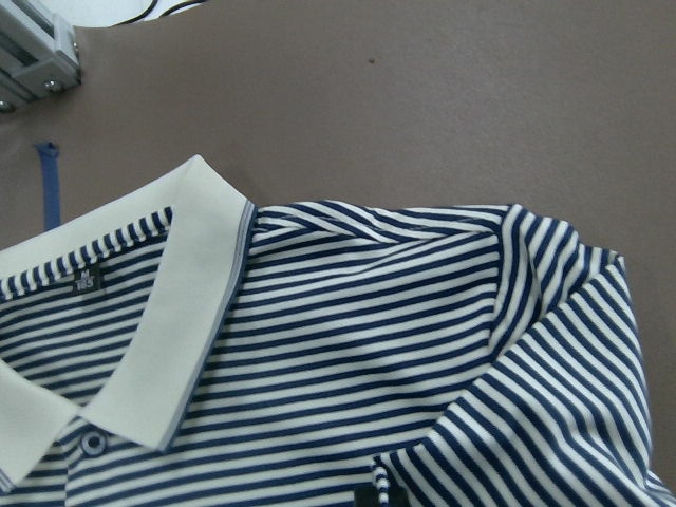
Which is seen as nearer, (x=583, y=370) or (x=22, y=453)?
(x=583, y=370)

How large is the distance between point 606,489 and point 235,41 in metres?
0.265

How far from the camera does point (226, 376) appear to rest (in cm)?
21.5

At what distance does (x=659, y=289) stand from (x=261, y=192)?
6.99 inches

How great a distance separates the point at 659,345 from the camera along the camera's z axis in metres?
0.185

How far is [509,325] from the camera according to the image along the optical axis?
187 mm

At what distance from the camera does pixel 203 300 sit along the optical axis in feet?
0.717

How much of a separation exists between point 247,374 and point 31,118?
20.6 cm

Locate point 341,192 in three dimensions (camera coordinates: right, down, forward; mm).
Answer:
(1, -28, 233)

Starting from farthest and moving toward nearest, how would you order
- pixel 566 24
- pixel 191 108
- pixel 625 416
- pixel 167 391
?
pixel 191 108 > pixel 566 24 > pixel 167 391 > pixel 625 416

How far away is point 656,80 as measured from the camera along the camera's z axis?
0.703ft

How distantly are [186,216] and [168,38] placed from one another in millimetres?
122

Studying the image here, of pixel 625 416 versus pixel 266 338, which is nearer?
pixel 625 416

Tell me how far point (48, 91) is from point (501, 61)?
0.249m

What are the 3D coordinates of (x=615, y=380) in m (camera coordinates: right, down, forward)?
(0.092, 0.043, 0.163)

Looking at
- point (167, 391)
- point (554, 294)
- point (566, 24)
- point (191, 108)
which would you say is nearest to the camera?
point (554, 294)

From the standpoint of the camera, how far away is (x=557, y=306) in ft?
0.582

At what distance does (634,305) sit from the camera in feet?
0.627

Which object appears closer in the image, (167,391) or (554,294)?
(554,294)

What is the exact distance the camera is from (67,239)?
247 millimetres

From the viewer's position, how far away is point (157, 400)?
209 mm

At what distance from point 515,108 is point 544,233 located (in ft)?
0.226

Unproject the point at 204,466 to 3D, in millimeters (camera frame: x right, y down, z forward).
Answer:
(-57, 90, 206)
